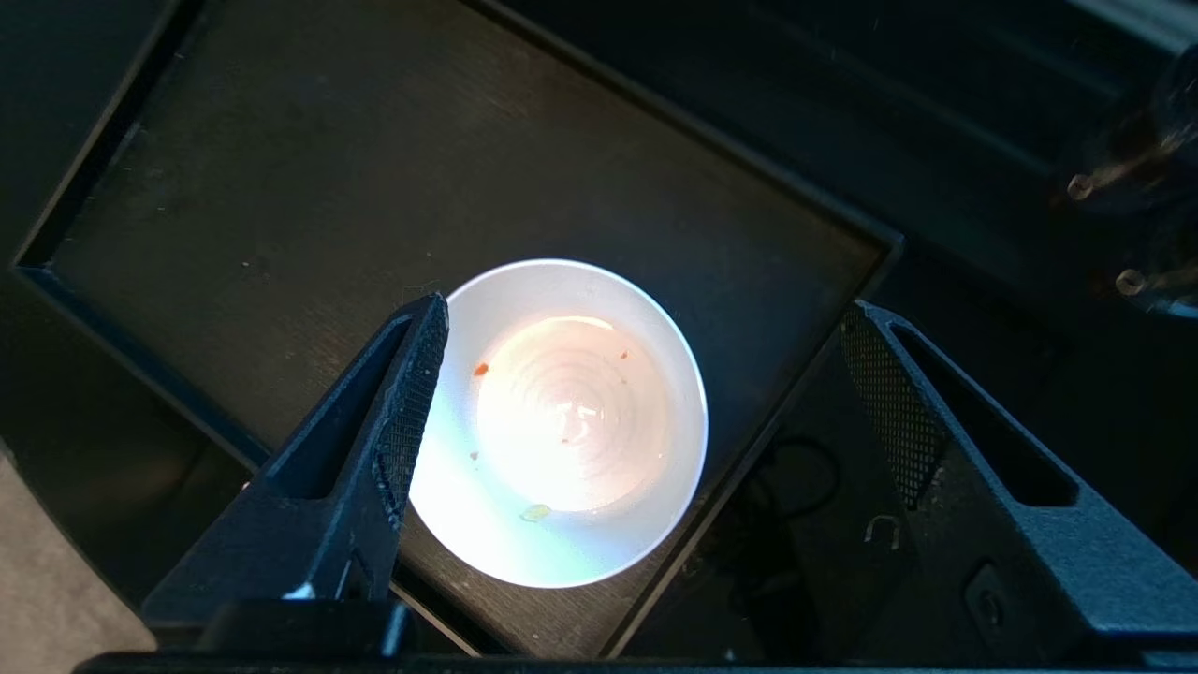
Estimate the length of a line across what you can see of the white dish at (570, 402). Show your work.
Actual span ~ 12.3 cm
Edges: (535, 586), (597, 267)
Span in pixels = sqrt((597 - 535)**2 + (586 - 267)**2) = 325 px
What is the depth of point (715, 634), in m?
0.252
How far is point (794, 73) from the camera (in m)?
0.270
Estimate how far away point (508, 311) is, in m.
0.257
